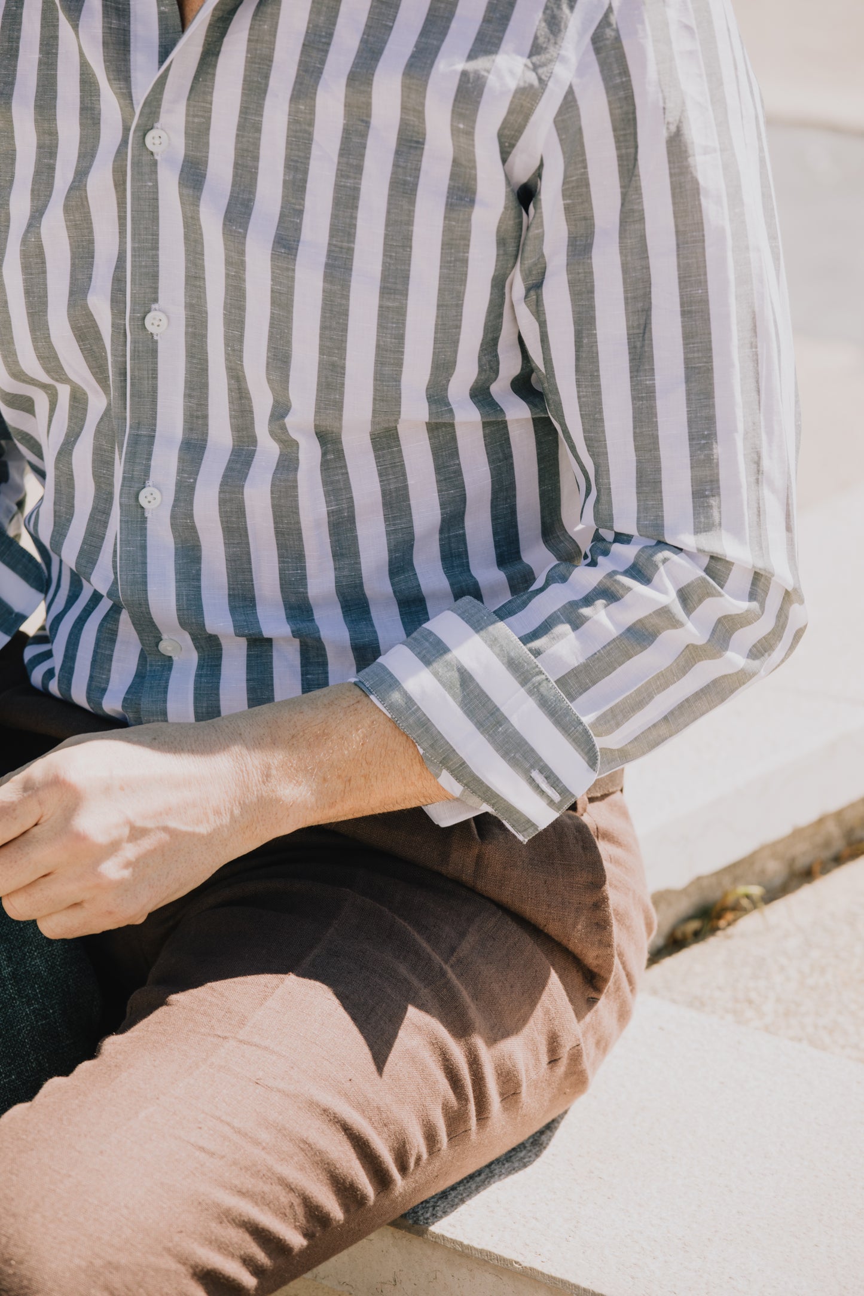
[INFO] the button placket at 144,413 z distance from camera: 38.6 inches
[INFO] depth of the point at 564,911: 37.3 inches
[INFO] the button placket at 144,413 to the shirt cuff at 486,718 straight line: 10.1 inches
[INFO] the shirt cuff at 486,718 camera distance: 35.1 inches
[INFO] range the point at 617,678 to the point at 214,165: 13.4 inches
[INFO] sensor-to-point at 214,165 distance: 37.5 inches
[INFO] camera depth of the point at 617,678: 35.3 inches
[INFO] the point at 501,161 distance from lens: 36.1 inches
